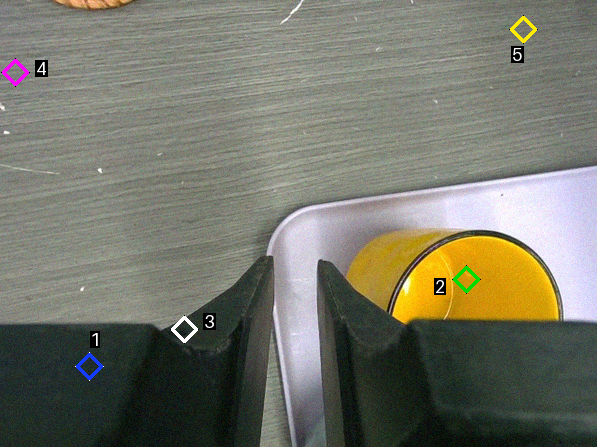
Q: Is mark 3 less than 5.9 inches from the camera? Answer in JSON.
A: {"answer": true}
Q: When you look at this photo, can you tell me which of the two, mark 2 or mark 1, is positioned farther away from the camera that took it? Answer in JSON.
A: {"answer": "mark 2"}
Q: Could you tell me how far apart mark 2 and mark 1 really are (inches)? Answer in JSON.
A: {"answer_in": 9.1}
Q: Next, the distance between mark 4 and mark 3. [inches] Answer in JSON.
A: {"answer_in": 8.9}
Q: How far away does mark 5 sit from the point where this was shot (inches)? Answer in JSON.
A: {"answer_in": 10.3}
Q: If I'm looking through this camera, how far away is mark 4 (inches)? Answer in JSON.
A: {"answer_in": 8.3}
